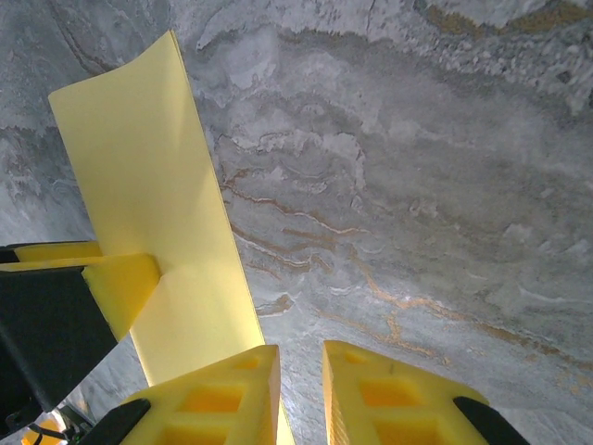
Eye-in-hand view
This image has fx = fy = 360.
depth separation the point at (287,345) to the point at (63,51) (cm) = 4.5
viewer distance to the paper @ (157,213) (cm) = 17.8
the point at (95,185) depth from viewpoint (cm) = 20.8
depth reading for the point at (481,209) (cm) = 8.7
distance from camera to the point at (501,293) (cm) = 9.0
the point at (213,344) observed depth (cm) = 18.7
depth reading for the point at (193,181) (cm) = 15.6
